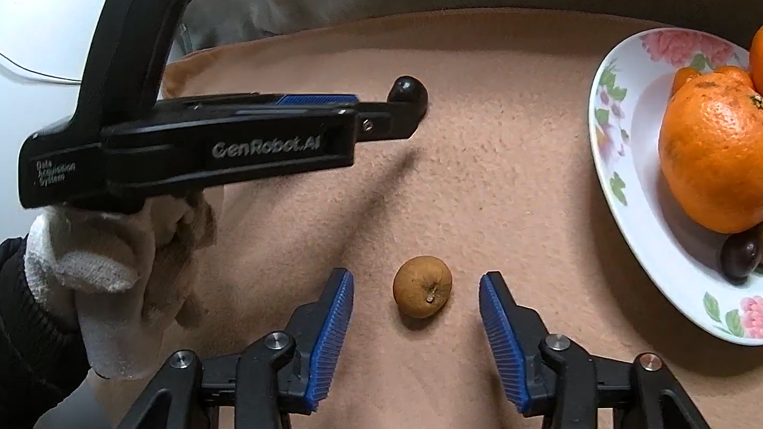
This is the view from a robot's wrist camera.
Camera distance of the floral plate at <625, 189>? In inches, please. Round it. Somewhere near 5 in.
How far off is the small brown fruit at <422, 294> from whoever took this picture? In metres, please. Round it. Roughly 0.13 m from the viewpoint.
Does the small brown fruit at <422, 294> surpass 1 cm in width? Yes.
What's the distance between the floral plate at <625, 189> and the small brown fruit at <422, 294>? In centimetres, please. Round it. 10 cm or so.
